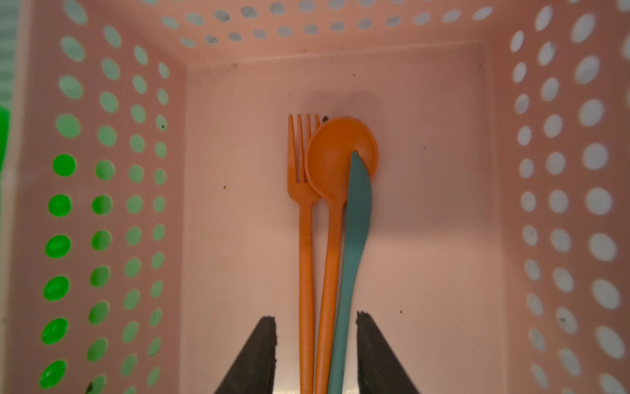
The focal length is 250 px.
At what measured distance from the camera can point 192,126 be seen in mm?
159

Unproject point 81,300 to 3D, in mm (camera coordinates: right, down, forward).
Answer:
(-94, 39, 102)

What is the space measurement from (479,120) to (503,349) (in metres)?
0.116

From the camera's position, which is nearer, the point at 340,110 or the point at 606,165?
the point at 606,165

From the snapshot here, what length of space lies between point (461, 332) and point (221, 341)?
138 mm

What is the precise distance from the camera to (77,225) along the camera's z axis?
0.326ft

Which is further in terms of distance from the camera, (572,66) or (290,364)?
(290,364)

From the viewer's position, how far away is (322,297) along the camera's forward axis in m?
0.147

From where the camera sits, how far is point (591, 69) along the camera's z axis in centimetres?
9.1

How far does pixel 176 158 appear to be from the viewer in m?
0.152

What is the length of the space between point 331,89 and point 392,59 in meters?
0.040

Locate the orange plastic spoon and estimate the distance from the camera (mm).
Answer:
(340, 151), 143 mm

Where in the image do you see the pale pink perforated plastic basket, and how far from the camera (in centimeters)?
(116, 85), 11.3 centimeters

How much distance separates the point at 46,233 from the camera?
0.296ft

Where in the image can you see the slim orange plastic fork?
[305,239]

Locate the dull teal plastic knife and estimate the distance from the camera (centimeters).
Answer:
(358, 208), 14.4 centimeters

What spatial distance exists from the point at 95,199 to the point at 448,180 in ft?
0.567

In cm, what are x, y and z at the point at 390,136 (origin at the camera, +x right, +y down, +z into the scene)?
(4.4, -3.3, 14.5)

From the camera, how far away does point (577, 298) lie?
3.99 inches

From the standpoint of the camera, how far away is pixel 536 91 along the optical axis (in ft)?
0.374

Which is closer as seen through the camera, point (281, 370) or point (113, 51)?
point (113, 51)
